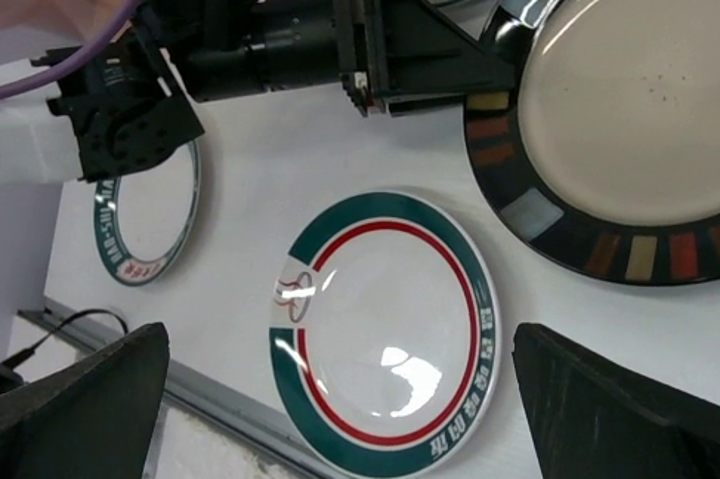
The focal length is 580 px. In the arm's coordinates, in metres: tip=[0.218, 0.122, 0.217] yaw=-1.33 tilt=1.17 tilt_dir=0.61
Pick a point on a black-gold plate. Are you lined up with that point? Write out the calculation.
Black-gold plate: pixel (664, 95)
Spot straight below the gripper: (606, 345)
Offset right in the picture ≈ 0.043 m
Offset up in the picture ≈ 0.133 m
Picture right, in the arm's axes = (cos(yaw), sin(yaw)) = (cos(-1.33), sin(-1.33)) = (0.238, -0.971)
Picture up, in the arm's axes = (-sin(yaw), cos(yaw)) = (0.971, 0.238)
Move = offset right · picture right + offset up · picture up = 0.043 · (0.238, -0.971) + 0.133 · (0.971, 0.238) = (0.139, -0.010) m
Goal = tip + move = (0.218, 0.122) + (0.139, -0.010) = (0.357, 0.112) m
Distance to move = √(0.139² + (-0.010)²) = 0.139 m
Lined up (within 0.02 m)? 0.139 ≥ 0.02, so no
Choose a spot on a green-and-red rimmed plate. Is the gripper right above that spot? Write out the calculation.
Green-and-red rimmed plate: pixel (383, 317)
Spot straight below the gripper: (606, 345)
Offset right in the picture ≈ -0.152 m
Offset up in the picture ≈ 0.023 m
Picture right, in the arm's axes = (cos(yaw), sin(yaw)) = (cos(-1.33), sin(-1.33)) = (0.238, -0.971)
Picture up, in the arm's axes = (-sin(yaw), cos(yaw)) = (0.971, 0.238)
Move = offset right · picture right + offset up · picture up = -0.152 · (0.238, -0.971) + 0.023 · (0.971, 0.238) = (-0.014, 0.153) m
Goal = tip + move = (0.218, 0.122) + (-0.014, 0.153) = (0.204, 0.275) m
Distance to move = √((-0.014)² + 0.153²) = 0.154 m
Lined up (within 0.02 m)? 0.154 ≥ 0.02, so no
